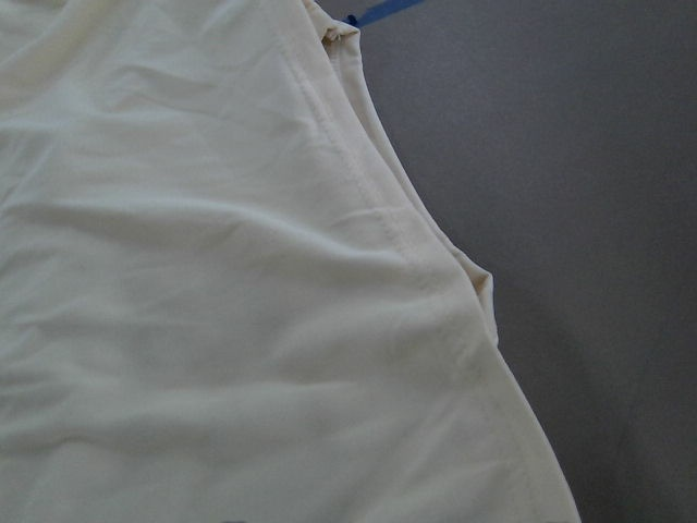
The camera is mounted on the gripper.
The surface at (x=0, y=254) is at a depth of 9.8 inches.
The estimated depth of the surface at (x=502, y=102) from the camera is 9.4 inches.
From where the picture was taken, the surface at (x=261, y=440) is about 8.0 inches away.
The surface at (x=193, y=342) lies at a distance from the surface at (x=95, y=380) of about 1.7 inches.
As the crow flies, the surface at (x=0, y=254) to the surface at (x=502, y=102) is 10.1 inches.
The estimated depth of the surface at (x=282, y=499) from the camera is 7.7 inches.
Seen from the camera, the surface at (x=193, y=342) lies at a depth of 8.9 inches.
